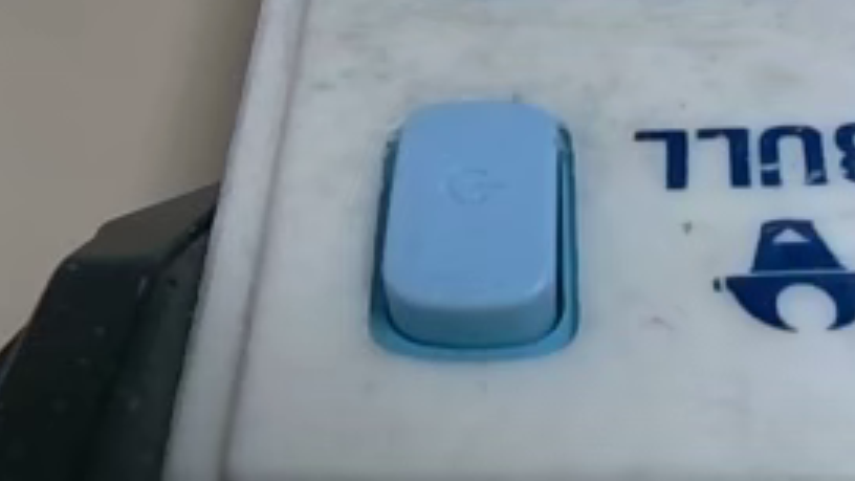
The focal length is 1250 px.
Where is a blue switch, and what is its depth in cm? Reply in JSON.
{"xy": [469, 268], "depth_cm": 7.5}
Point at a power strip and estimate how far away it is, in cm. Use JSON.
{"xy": [645, 356], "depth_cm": 7.4}
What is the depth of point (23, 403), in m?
0.068
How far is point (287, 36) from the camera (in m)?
0.096
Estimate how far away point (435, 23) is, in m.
0.095
